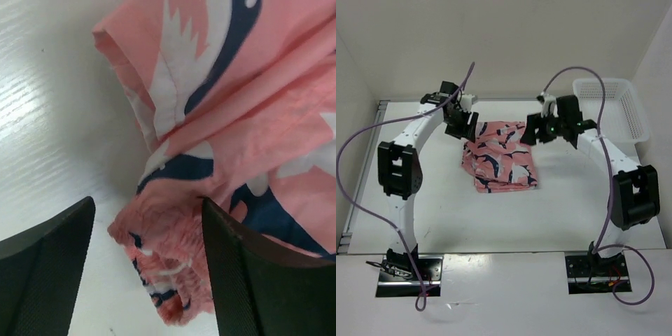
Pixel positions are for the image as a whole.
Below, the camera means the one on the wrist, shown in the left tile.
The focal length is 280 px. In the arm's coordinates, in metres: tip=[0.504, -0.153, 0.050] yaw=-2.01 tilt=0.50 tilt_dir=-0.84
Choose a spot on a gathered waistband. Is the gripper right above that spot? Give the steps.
Gathered waistband: at (171, 245)
Spot straight below the gripper: (146, 201)
Gap right in the image ≈ 0.012 m
Gap up in the image ≈ -0.022 m
Image right, in the arm's axes = (cos(yaw), sin(yaw)) = (cos(-2.01), sin(-2.01)) = (-0.425, -0.905)
Image up, in the arm's axes = (-sin(yaw), cos(yaw)) = (0.905, -0.425)
Move = gap right × image right + gap up × image up = 0.012 × (-0.425, -0.905) + (-0.022) × (0.905, -0.425) = (-0.025, -0.002) m
New position = tip + move = (0.504, -0.153) + (-0.025, -0.002) = (0.479, -0.155) m
Length of the move = √((-0.025)² + (-0.002)²) = 0.025 m
Lined up (within 0.02 m)? 0.025 ≥ 0.02, so no
